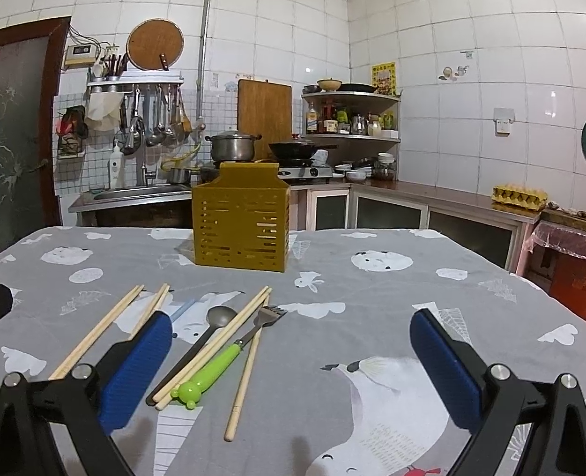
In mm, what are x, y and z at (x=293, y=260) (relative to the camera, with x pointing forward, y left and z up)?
(494, -2, -38)

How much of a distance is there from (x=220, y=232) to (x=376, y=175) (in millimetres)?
1840

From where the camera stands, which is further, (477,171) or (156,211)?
(477,171)

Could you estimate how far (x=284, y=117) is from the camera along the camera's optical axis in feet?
6.499

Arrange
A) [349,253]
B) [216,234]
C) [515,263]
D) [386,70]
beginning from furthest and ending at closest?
[386,70]
[515,263]
[349,253]
[216,234]

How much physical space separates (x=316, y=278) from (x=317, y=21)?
7.950 ft

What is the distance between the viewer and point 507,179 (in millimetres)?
1380

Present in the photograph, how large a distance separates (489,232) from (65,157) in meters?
2.125

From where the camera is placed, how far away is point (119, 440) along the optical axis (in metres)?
0.138

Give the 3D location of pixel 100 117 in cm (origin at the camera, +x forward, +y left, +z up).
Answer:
(118.0, 102.2, 62.6)

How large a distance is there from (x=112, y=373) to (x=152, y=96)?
178.6cm

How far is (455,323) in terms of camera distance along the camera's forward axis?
0.967 feet

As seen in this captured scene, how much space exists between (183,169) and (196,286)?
1342mm

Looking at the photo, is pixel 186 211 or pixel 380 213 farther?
pixel 380 213

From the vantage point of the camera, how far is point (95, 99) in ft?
3.745

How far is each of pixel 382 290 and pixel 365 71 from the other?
2.334 m

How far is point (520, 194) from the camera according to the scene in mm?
1116

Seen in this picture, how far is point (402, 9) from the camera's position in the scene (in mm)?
1637

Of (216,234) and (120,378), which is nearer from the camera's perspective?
(120,378)

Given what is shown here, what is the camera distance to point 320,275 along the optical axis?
438 mm

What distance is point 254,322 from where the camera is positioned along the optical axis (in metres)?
0.310

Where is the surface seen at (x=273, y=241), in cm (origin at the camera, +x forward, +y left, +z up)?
(44.5, 3.0, -0.5)

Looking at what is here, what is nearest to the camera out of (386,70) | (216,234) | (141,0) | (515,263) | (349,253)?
(216,234)
